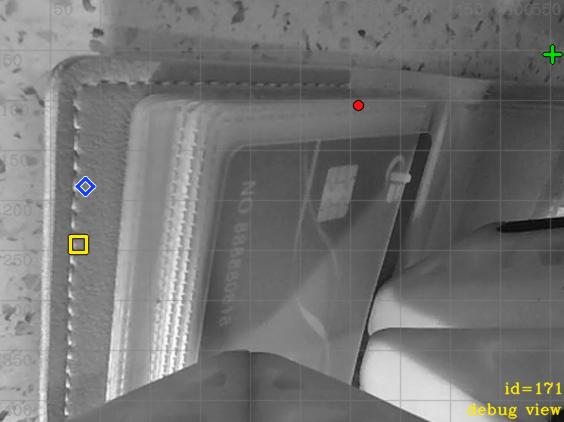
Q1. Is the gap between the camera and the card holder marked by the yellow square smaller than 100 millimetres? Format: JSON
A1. {"result": true}

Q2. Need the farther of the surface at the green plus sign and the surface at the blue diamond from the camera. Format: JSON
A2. {"result": "surface at the green plus sign"}

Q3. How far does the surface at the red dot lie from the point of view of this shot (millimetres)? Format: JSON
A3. {"result_mm": 95}

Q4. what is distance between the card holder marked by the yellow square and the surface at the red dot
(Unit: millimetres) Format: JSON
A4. {"result_mm": 53}

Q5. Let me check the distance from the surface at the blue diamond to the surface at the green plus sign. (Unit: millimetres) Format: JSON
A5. {"result_mm": 136}

